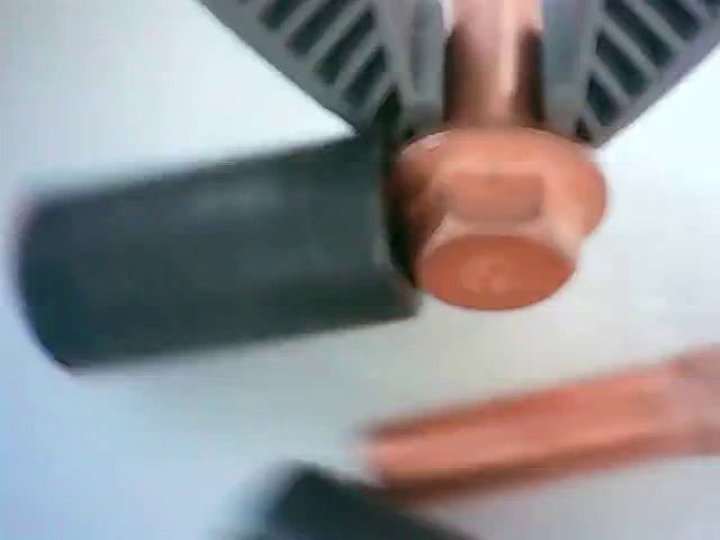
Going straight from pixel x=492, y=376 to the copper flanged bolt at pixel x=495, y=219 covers 0.089 meters.
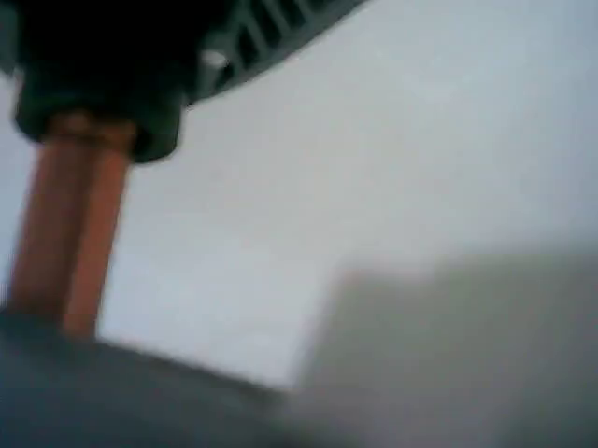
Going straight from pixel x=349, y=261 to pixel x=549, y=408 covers 0.118 meters.
